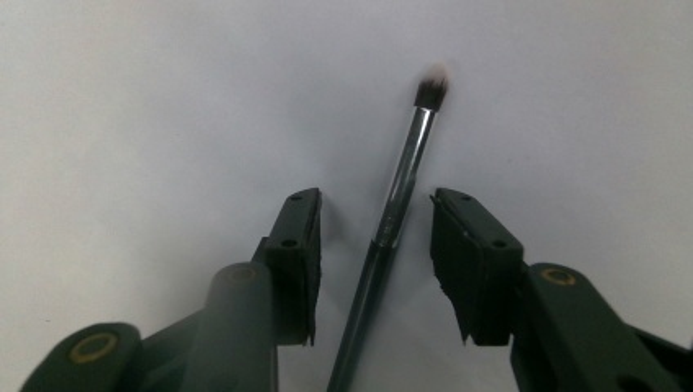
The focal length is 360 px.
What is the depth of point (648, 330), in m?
0.10
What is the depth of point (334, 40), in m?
0.10
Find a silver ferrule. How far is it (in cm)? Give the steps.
Location: (386, 236)
Opposite edges: (383, 246), (428, 109)
Size in pixels = √((428 − 383)² + (246 − 109)²) = 144 px
True size ≈ 4.1 cm
Depth = focal length × true size ÷ size in pixels = 360 × 4.1 ÷ 144 = 10.2 cm
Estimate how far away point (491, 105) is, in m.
0.10
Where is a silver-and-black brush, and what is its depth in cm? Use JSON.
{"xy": [432, 92], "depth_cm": 9.6}
